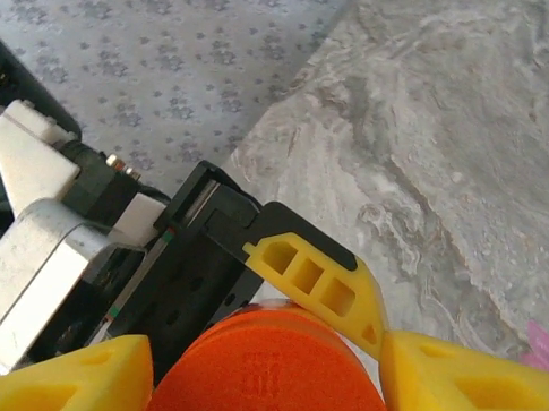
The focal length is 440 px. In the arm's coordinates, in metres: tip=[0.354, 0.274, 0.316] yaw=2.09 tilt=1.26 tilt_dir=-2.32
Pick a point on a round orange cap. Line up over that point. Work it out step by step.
Round orange cap: pixel (266, 401)
Where the gripper would land: (266, 353)
Gap right in the picture ≈ 0.002 m
Gap up in the picture ≈ -0.010 m
Picture right, in the arm's axes = (cos(yaw), sin(yaw)) = (cos(2.09), sin(2.09)) = (-0.496, 0.868)
Picture up, in the arm's axes = (-sin(yaw), cos(yaw)) = (-0.868, -0.496)
Move = gap right × picture right + gap up × picture up = 0.002 × (-0.496, 0.868) + (-0.010) × (-0.868, -0.496) = (0.008, 0.007) m
Goal = tip + move = (0.354, 0.274) + (0.008, 0.007) = (0.362, 0.281) m
Length of the move = √(0.008² + 0.007²) = 0.011 m
Lined up before the move (within 0.02 m)? 0.011 < 0.02, so yes
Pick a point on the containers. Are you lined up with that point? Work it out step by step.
Containers: pixel (547, 344)
Where the gripper would land: (266, 353)
Gap right in the picture ≈ 0.003 m
Gap up in the picture ≈ 0.070 m
Picture right, in the arm's axes = (cos(yaw), sin(yaw)) = (cos(2.09), sin(2.09)) = (-0.496, 0.868)
Picture up, in the arm's axes = (-sin(yaw), cos(yaw)) = (-0.868, -0.496)
Move = gap right × picture right + gap up × picture up = 0.003 × (-0.496, 0.868) + 0.070 × (-0.868, -0.496) = (-0.062, -0.032) m
Goal = tip + move = (0.354, 0.274) + (-0.062, -0.032) = (0.292, 0.242) m
Length of the move = √((-0.062)² + (-0.032)²) = 0.070 m
Lined up (within 0.02 m)? 0.070 ≥ 0.02, so no
